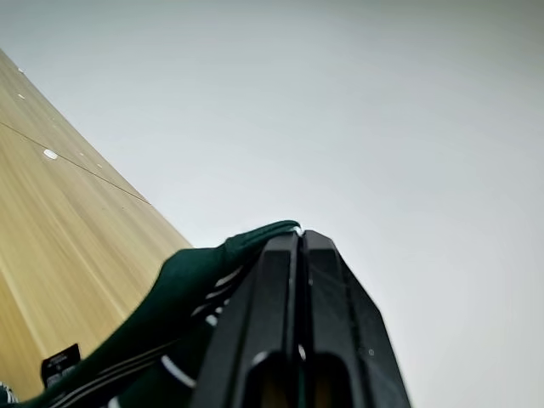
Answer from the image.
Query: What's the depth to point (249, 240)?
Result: roughly 0.090 meters
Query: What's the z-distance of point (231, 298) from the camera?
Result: roughly 0.064 meters
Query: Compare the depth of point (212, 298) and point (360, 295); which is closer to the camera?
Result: point (360, 295)
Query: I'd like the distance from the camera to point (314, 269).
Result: roughly 0.068 meters
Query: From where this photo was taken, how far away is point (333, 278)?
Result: roughly 0.066 meters
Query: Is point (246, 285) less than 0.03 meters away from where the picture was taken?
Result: no
